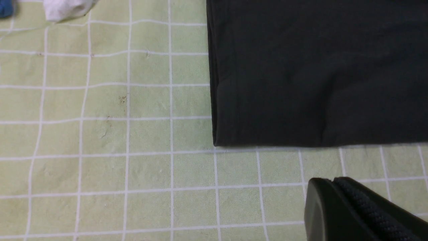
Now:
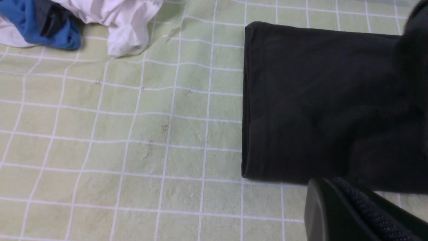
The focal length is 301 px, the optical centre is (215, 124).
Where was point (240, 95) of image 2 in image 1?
[205, 53]
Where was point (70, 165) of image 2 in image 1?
[20, 153]
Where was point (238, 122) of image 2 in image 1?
[206, 84]
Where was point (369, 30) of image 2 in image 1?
out of view
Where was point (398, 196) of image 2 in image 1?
[380, 147]
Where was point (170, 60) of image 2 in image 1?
[120, 19]
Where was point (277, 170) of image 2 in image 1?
[251, 134]
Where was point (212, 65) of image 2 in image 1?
[171, 20]
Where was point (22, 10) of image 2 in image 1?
out of view
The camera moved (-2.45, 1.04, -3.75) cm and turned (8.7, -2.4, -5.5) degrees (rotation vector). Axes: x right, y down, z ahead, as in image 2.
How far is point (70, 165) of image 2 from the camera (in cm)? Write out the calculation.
Same point in image 1: (20, 153)
Lens distortion: small
Corrected for the turn = (20, 153) rotated by (-8.7, 2.4, 5.5) degrees = (29, 180)
Parallax in x = 29 - 70 = -41 px
Pixels from centre = 29 - 215 = -186 px
Depth = (focal length * move right - pixels from centre * move ahead) / parallax = (301 * (-2.45) - (-186) * (-3.75)) / (-41) = (-737.45 - 697.5) / (-41) = -1434.95 / (-41) = 35.0 cm
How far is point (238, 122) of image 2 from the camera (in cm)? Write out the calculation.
Same point in image 1: (206, 84)
Lens distortion: small
Corrected for the turn = (206, 84) rotated by (-8.7, 2.4, 5.5) degrees = (220, 130)
Parallax in x = 220 - 238 = -18 px
Pixels from centre = 220 - 215 = 5 px
Depth = (focal length * move right - pixels from centre * move ahead) / parallax = (301 * (-2.45) - 5 * (-3.75)) / (-18) = (-737.45 - (-18.75)) / (-18) = -718.7 / (-18) = 39.9 cm
